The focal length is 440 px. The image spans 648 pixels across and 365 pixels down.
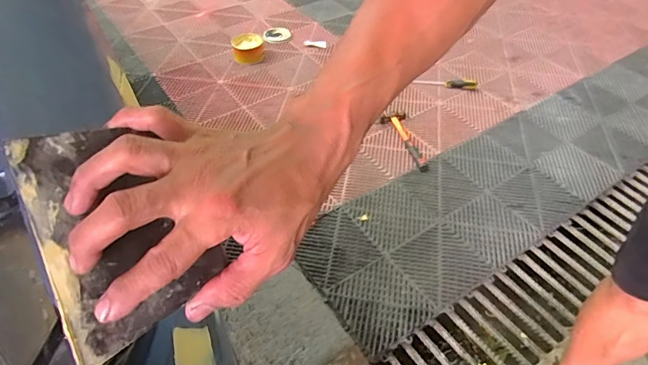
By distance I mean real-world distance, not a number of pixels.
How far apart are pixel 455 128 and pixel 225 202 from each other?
1.37m

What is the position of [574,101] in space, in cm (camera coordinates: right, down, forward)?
(94.0, -30.5, 165.7)

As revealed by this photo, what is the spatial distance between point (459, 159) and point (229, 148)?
4.089 feet

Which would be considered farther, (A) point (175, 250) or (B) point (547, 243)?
(B) point (547, 243)

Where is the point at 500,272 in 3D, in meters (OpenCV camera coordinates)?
(0.459, 0.233, 1.147)

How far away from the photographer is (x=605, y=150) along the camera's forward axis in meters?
1.48

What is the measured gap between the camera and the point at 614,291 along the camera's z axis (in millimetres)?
683

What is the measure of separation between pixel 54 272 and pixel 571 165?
4.953 ft

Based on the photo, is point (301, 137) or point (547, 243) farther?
point (547, 243)

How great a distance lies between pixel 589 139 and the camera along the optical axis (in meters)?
1.52

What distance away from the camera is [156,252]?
10.02 inches

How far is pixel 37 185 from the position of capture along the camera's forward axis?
27.1cm

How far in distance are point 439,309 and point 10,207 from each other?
3.109ft

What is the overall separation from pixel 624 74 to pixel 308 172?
200.7 centimetres

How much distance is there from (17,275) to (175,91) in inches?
59.59

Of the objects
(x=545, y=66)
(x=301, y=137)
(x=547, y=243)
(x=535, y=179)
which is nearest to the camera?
(x=301, y=137)

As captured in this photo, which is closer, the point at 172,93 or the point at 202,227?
the point at 202,227

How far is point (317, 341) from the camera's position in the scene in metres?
1.01

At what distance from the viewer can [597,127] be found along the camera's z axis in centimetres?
156.1

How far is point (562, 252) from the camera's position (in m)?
1.23

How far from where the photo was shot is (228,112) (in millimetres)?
1603

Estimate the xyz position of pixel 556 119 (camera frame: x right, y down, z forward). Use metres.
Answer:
(0.837, -0.226, 1.588)

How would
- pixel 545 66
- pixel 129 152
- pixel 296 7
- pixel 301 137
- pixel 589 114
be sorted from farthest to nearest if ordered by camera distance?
pixel 296 7
pixel 545 66
pixel 589 114
pixel 301 137
pixel 129 152
